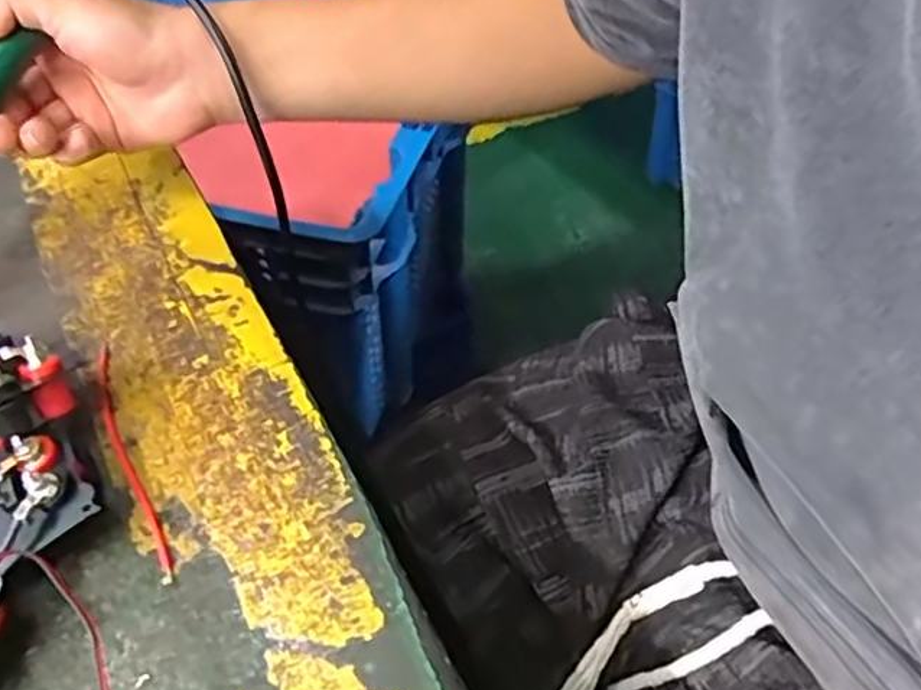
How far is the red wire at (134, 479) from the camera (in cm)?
35.2
